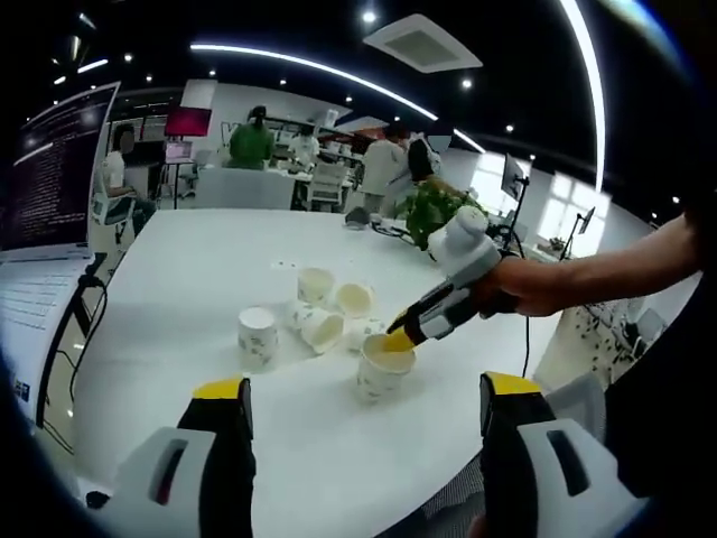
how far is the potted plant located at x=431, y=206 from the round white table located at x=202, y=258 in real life ~79.1 centimeters
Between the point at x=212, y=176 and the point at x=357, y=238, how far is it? It comes to 75.1 centimeters.
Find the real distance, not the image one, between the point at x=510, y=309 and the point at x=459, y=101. My estimate is 453.6 centimeters.
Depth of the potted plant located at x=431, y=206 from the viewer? About 84.8 centimeters from the camera.
